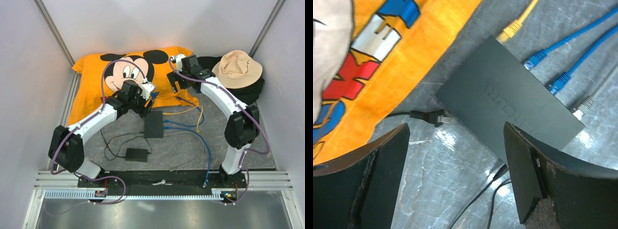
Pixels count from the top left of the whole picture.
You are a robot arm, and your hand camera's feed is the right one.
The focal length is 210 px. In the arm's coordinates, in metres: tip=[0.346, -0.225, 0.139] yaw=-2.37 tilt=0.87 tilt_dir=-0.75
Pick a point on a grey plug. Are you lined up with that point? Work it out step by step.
Grey plug: at (585, 103)
Spot straight below the gripper: (462, 116)
Offset right in the picture ≈ 0.150 m
Offset up in the picture ≈ 0.015 m
Picture right, in the arm's axes = (cos(yaw), sin(yaw)) = (cos(-2.37), sin(-2.37)) = (-0.717, -0.697)
Picture up, in the arm's axes = (-sin(yaw), cos(yaw)) = (0.697, -0.717)
Move = offset right * picture right + offset up * picture up = 0.150 * (-0.717, -0.697) + 0.015 * (0.697, -0.717) = (-0.097, -0.115) m
New position = tip + move = (0.346, -0.225) + (-0.097, -0.115) = (0.249, -0.340) m
Distance to move = sqrt((-0.097)^2 + (-0.115)^2) = 0.150 m
Lined up (within 0.02 m)? 0.150 >= 0.02, so no
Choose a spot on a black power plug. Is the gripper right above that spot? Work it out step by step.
Black power plug: at (431, 116)
Spot straight below the gripper: (462, 116)
Offset right in the picture ≈ -0.039 m
Offset up in the picture ≈ 0.000 m
Picture right, in the arm's axes = (cos(yaw), sin(yaw)) = (cos(-2.37), sin(-2.37)) = (-0.717, -0.697)
Picture up, in the arm's axes = (-sin(yaw), cos(yaw)) = (0.697, -0.717)
Move = offset right * picture right + offset up * picture up = -0.039 * (-0.717, -0.697) + 0.000 * (0.697, -0.717) = (0.028, 0.027) m
New position = tip + move = (0.346, -0.225) + (0.028, 0.027) = (0.374, -0.198) m
Distance to move = sqrt(0.028^2 + 0.027^2) = 0.039 m
Lined up (within 0.02 m)? 0.039 >= 0.02, so no
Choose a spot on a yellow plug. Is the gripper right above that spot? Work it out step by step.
Yellow plug: at (513, 27)
Spot straight below the gripper: (462, 116)
Offset right in the picture ≈ 0.063 m
Offset up in the picture ≈ 0.108 m
Picture right, in the arm's axes = (cos(yaw), sin(yaw)) = (cos(-2.37), sin(-2.37)) = (-0.717, -0.697)
Picture up, in the arm's axes = (-sin(yaw), cos(yaw)) = (0.697, -0.717)
Move = offset right * picture right + offset up * picture up = 0.063 * (-0.717, -0.697) + 0.108 * (0.697, -0.717) = (0.030, -0.121) m
New position = tip + move = (0.346, -0.225) + (0.030, -0.121) = (0.376, -0.346) m
Distance to move = sqrt(0.030^2 + (-0.121)^2) = 0.125 m
Lined up (within 0.02 m)? 0.125 >= 0.02, so no
